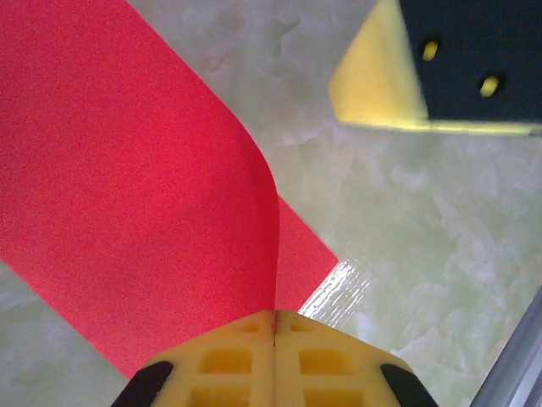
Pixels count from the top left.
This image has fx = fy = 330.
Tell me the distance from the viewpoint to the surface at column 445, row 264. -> 18.9 centimeters
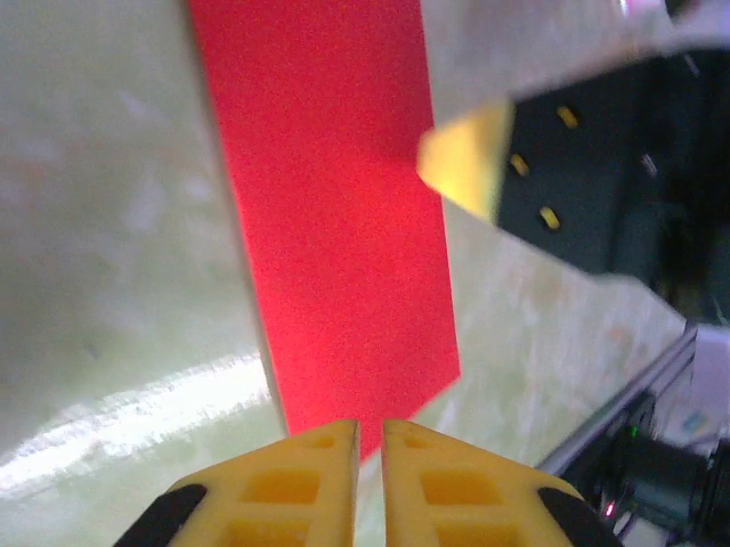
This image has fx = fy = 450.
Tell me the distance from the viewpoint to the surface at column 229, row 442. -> 14.0 centimeters
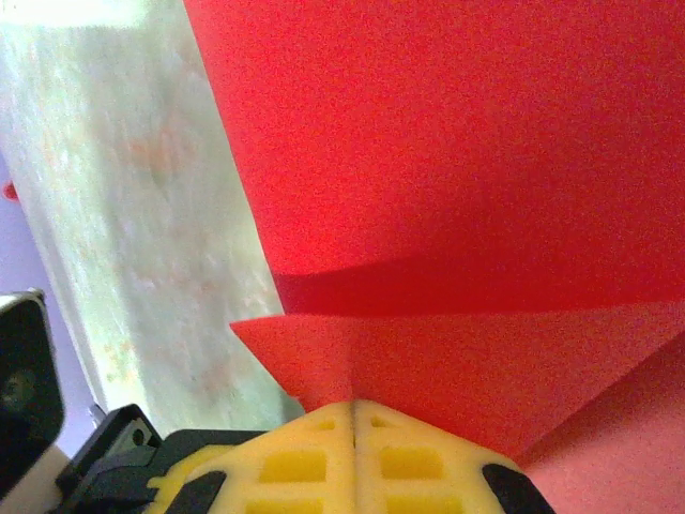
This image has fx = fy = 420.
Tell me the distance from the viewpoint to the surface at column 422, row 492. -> 5.8 centimeters
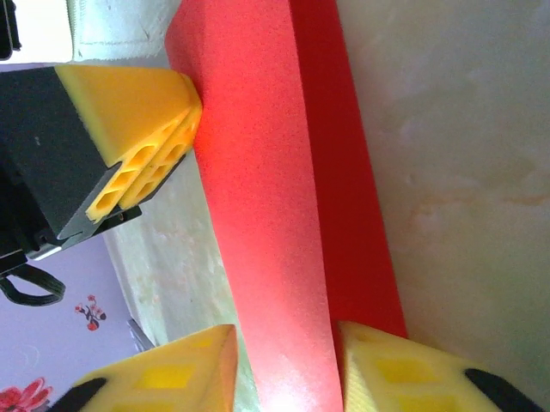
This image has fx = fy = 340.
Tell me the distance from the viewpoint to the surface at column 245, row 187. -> 12.0 centimeters
